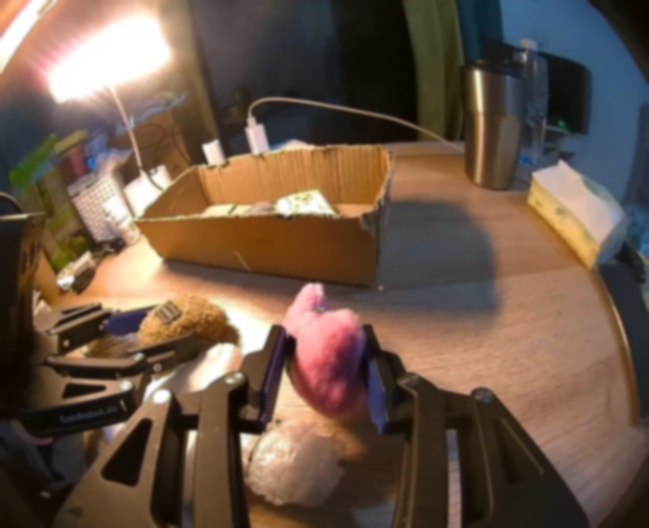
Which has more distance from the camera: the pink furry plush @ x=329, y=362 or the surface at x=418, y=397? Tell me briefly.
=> The pink furry plush @ x=329, y=362.
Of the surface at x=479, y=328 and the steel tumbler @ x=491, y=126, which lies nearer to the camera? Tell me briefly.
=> Looks like the surface at x=479, y=328.
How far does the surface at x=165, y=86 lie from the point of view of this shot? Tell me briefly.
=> Somewhere near 358 mm.
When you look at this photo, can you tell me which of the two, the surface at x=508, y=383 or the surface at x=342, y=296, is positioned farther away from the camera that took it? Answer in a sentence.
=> The farther one is the surface at x=342, y=296.
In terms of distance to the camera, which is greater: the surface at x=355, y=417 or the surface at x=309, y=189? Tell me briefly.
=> the surface at x=309, y=189
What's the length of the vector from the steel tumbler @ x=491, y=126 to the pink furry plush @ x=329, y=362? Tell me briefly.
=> Estimated: 297 mm.
